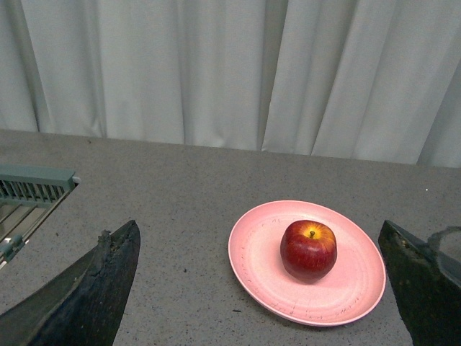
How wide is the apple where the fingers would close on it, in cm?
About 7.4 cm.
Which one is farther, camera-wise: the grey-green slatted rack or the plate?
The grey-green slatted rack.
